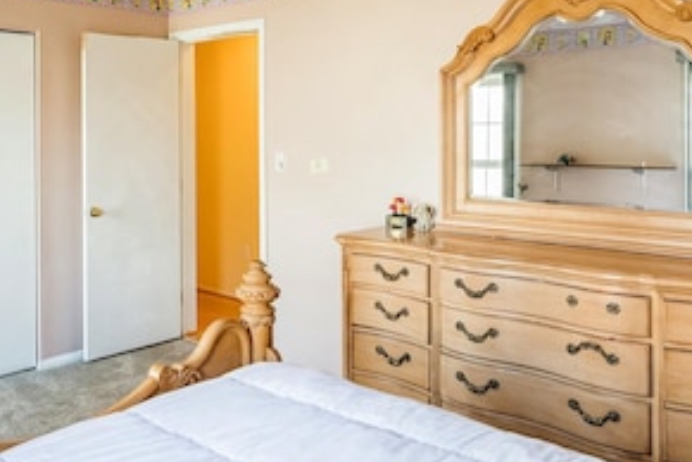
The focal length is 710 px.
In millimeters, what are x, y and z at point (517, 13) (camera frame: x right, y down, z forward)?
(713, -948, 3214)

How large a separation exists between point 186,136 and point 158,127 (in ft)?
0.91

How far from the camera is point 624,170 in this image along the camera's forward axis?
314cm

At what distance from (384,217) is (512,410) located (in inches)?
44.8

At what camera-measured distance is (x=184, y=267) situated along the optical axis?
15.4 ft

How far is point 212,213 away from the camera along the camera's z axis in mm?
5908

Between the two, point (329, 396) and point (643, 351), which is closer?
point (329, 396)

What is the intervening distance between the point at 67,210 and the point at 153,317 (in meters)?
0.91

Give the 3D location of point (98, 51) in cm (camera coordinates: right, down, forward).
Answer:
(-146, -106, 394)

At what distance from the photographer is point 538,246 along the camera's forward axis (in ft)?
10.3

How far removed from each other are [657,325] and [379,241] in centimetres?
104

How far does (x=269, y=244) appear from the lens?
4.19m

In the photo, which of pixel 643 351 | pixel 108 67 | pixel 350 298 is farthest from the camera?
pixel 108 67

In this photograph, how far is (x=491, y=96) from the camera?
335cm

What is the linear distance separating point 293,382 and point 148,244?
2.68 metres

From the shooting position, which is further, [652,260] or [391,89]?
[391,89]

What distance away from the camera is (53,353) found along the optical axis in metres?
4.05

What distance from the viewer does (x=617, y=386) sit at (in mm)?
2718

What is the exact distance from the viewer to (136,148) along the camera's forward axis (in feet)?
13.9

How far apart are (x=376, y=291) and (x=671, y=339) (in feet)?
3.57

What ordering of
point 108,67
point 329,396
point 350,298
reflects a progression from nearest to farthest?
point 329,396
point 350,298
point 108,67

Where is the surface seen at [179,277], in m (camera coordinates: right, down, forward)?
(-1.11, 0.31, 4.65)

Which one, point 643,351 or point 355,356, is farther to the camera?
point 355,356
